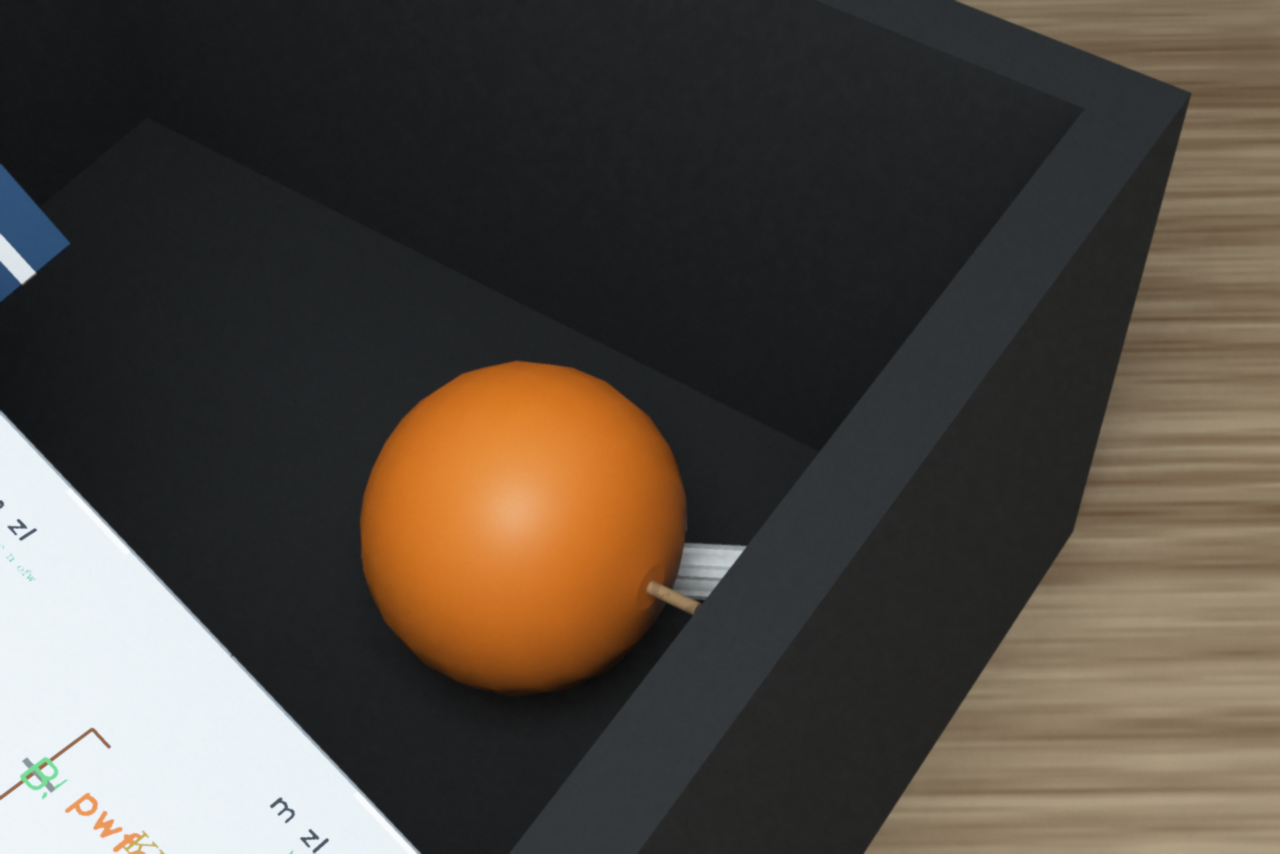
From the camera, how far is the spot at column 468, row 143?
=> 41.8 cm
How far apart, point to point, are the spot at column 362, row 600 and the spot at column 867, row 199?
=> 13.0 cm
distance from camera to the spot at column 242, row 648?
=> 39.0 cm
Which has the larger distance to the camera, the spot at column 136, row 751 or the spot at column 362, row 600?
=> the spot at column 362, row 600
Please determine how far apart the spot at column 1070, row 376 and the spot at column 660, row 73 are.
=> 9.6 cm
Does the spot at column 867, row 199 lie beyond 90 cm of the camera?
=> nope
